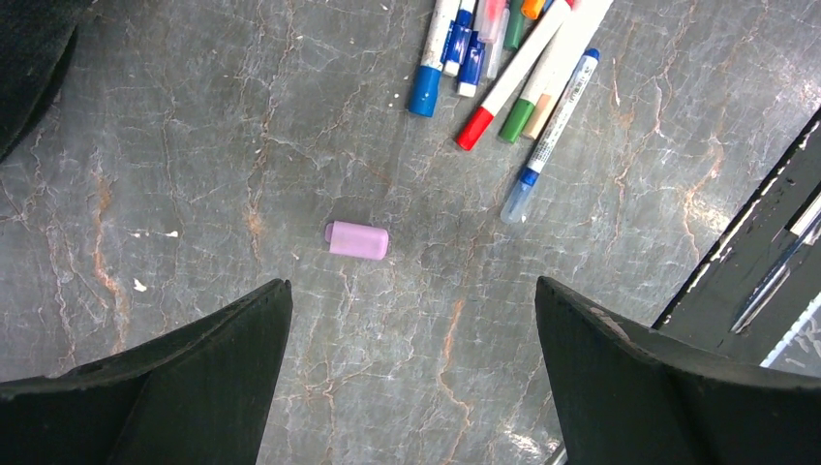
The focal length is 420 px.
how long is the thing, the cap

1.8 in

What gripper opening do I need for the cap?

0.9 in

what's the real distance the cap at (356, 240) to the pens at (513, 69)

6.3 in

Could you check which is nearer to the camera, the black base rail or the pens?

the pens

